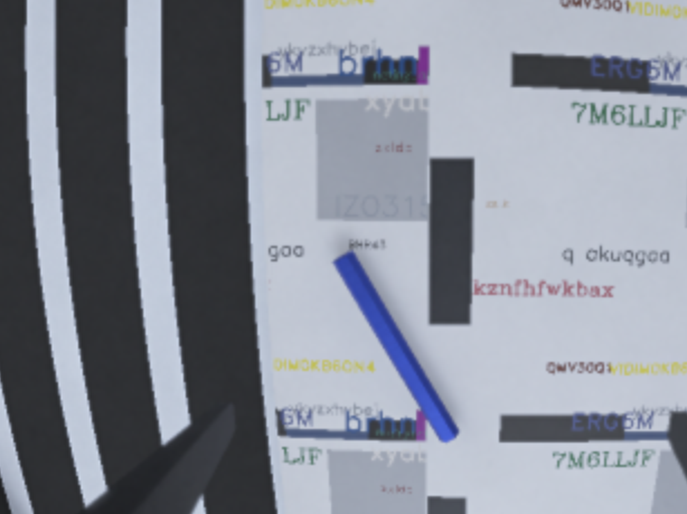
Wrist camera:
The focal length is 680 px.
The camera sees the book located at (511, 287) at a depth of 18 cm.
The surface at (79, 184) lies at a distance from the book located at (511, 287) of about 14 cm.
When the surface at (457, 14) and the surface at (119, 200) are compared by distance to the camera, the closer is the surface at (457, 14).
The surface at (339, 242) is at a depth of 19 cm.
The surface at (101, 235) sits 22 cm from the camera.
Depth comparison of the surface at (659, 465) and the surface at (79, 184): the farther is the surface at (79, 184).
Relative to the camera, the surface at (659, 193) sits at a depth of 17 cm.
